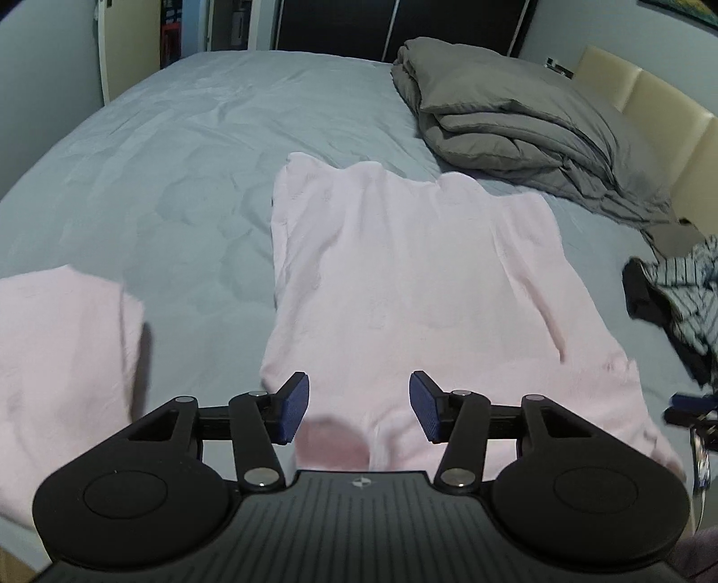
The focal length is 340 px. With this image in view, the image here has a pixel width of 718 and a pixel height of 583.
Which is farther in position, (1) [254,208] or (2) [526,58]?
(2) [526,58]

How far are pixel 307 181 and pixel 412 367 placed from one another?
0.945 ft

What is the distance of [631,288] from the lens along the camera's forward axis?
18.97 inches

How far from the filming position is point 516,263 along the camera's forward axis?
0.44 m

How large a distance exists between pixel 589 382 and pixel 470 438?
0.29m

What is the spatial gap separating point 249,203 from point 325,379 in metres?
0.28

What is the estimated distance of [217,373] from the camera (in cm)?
27.5

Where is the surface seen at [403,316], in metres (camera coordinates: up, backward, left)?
(-0.018, -0.331, -0.042)

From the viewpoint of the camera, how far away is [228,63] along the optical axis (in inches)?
37.43

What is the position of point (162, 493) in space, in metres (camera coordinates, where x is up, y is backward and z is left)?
(-0.037, -0.047, 0.037)

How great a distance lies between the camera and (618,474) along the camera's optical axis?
0.05m

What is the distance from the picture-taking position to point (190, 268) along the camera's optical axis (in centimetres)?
33.9

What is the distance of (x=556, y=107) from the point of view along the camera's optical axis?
0.62 metres

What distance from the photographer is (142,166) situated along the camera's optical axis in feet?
1.47

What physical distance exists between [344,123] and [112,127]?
0.56m

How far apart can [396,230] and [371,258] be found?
0.07 m

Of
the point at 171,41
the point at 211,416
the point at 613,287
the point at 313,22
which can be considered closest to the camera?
the point at 211,416

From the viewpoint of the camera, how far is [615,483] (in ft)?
0.14

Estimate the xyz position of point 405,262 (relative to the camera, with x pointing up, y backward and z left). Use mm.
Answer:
(43, -386, -52)

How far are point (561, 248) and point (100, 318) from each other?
1.985ft

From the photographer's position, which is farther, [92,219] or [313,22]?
[313,22]

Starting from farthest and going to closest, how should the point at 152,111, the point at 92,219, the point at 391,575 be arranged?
1. the point at 152,111
2. the point at 92,219
3. the point at 391,575

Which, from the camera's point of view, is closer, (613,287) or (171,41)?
(613,287)
